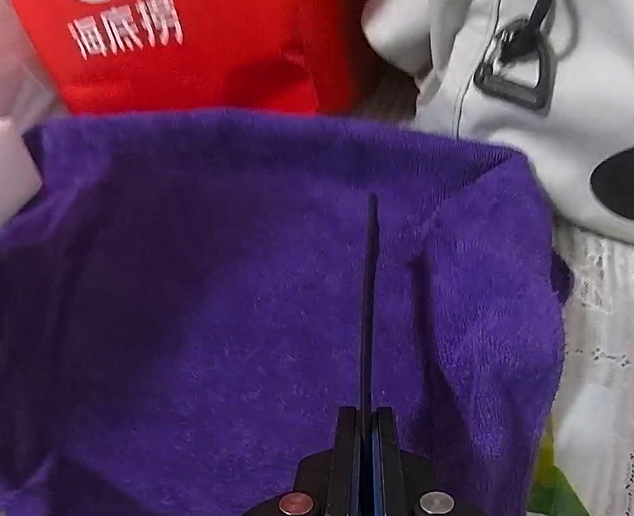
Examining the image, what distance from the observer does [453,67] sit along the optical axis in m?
0.171

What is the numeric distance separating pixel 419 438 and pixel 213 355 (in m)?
0.091

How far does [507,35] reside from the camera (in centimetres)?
14.5

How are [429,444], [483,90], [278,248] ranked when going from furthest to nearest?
1. [278,248]
2. [483,90]
3. [429,444]

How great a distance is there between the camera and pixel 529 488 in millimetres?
112

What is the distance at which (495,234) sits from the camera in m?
0.148

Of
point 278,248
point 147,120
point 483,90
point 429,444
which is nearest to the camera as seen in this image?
point 429,444

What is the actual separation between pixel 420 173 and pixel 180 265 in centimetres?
12.3

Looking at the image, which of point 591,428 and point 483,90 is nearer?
point 591,428

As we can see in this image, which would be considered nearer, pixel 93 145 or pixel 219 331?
pixel 219 331

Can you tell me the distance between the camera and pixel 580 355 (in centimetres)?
15.1

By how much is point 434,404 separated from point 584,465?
2.70 inches

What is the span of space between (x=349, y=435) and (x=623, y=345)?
13.8 cm

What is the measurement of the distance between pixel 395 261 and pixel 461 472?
0.098 m

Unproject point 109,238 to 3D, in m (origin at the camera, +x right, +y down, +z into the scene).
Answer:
(-0.119, -0.014, 0.223)

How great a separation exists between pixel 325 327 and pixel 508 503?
9.8 centimetres

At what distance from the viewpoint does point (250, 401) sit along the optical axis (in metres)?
0.158

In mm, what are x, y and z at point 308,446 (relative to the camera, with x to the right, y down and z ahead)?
(-4, 69, 144)

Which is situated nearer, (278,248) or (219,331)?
(219,331)

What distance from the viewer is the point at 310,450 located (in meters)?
0.143

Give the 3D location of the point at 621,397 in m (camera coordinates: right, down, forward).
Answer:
(0.127, 0.055, 0.136)

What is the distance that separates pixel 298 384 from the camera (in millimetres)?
159

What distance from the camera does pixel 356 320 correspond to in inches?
6.76
